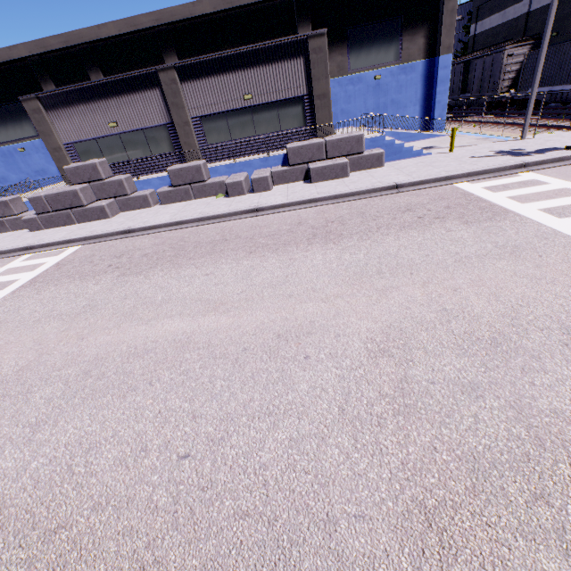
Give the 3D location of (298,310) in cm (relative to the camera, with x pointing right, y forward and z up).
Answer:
(27, 597, -53)

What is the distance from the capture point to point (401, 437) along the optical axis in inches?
136

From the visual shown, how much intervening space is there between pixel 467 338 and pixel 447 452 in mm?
2026

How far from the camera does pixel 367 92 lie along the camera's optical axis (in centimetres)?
2253

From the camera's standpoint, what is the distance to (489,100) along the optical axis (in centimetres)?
2641

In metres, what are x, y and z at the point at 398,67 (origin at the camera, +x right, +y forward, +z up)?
(8.58, 21.70, 16.58)

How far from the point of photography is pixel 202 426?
4020mm

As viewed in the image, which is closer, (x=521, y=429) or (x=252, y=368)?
(x=521, y=429)

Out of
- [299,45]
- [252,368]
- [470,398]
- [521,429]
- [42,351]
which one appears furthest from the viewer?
[299,45]

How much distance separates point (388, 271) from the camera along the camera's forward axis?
6.68 m

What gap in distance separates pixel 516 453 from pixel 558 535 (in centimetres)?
70

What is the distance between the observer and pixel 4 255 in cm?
1348

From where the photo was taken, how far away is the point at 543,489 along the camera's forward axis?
2799 mm

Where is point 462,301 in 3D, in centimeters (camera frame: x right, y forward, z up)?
(333, 536, -29)

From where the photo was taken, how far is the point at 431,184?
1173 cm

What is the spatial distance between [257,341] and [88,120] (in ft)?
61.6

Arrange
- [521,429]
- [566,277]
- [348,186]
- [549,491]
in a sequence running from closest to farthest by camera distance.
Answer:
1. [549,491]
2. [521,429]
3. [566,277]
4. [348,186]

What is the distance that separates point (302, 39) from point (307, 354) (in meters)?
16.8

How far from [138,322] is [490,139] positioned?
21064mm

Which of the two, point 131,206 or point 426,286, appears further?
point 131,206

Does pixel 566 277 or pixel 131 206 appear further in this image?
pixel 131 206

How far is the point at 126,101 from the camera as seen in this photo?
16.0 m

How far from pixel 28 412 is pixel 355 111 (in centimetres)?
2653
